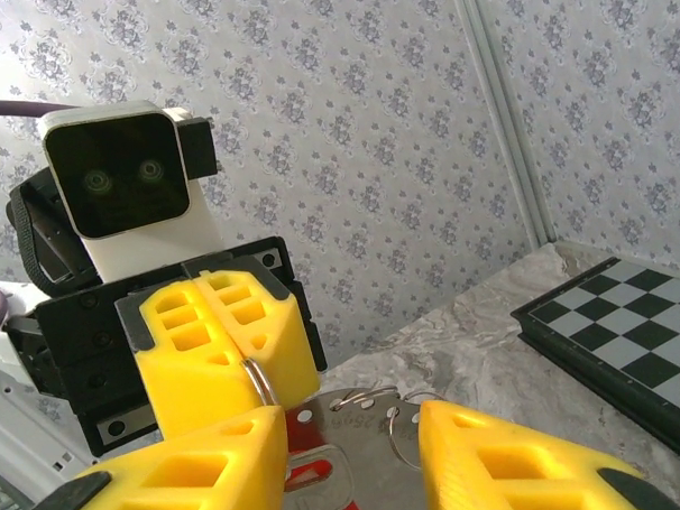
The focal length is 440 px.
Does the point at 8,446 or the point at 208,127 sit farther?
the point at 8,446

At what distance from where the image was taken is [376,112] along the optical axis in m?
0.76

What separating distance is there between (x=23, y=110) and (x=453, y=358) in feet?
1.94

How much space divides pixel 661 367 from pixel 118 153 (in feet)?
1.68

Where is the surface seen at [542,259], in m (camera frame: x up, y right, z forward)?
(-0.008, 0.372, 0.794)

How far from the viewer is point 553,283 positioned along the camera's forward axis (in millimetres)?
711

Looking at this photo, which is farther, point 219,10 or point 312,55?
point 312,55

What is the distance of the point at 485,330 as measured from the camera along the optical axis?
0.68 m

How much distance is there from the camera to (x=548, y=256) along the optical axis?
31.26 inches

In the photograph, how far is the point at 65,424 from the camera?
0.44 m

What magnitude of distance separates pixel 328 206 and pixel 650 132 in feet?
1.59

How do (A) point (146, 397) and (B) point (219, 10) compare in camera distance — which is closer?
(A) point (146, 397)

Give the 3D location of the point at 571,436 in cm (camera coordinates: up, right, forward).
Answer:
(-19.2, 24.5, 45.2)

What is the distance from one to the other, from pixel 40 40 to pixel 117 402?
0.65 meters

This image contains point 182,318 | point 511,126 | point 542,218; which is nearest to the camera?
point 182,318

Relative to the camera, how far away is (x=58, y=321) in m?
0.16

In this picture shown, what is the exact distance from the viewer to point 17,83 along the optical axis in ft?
2.00

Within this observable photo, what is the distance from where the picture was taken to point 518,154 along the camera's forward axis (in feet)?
2.70

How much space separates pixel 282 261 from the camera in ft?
0.69

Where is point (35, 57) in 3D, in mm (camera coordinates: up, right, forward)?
(273, -421, 610)

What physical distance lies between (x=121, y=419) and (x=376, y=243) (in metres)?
0.66

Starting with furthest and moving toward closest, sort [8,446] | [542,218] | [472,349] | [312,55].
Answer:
[542,218], [312,55], [472,349], [8,446]

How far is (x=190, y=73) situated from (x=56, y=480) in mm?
551
